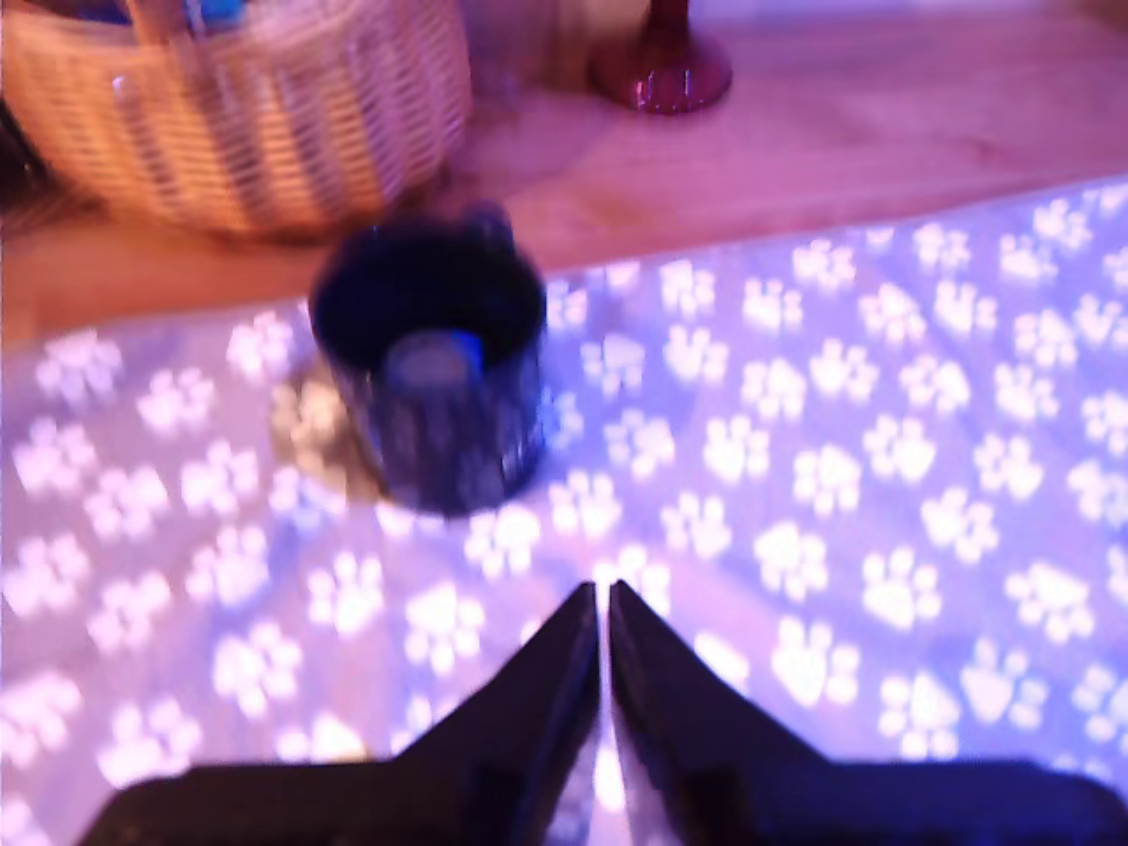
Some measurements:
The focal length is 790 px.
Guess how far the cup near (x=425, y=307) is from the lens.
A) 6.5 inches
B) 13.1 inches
B
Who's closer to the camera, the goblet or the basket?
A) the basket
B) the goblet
A
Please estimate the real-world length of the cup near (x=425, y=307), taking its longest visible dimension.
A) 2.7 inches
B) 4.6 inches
B
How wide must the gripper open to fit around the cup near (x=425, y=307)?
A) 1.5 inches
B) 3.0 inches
B
